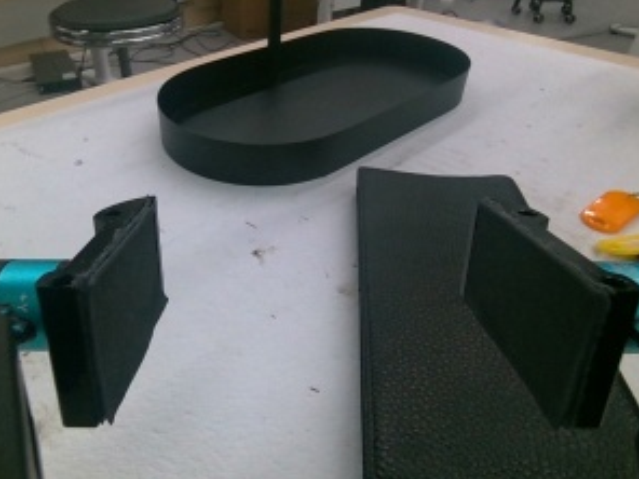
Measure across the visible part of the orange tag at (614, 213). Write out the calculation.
Actual size ≈ 2.3 cm
Edges: (602, 197), (625, 226)
Size in pixels = √((625 − 602)² + (226 − 197)²) = 37 px
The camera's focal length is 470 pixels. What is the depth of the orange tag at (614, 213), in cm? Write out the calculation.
Depth = focal length × actual size / size in pixels = 470 × 2.3 / 37 = 29.2 cm
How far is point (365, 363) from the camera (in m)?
0.180
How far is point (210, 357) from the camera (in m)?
0.198
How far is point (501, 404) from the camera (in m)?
0.166
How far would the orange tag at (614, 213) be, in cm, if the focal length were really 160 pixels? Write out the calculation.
Depth = focal length × actual size / size in pixels = 160 × 2.3 / 37 = 9.9 cm
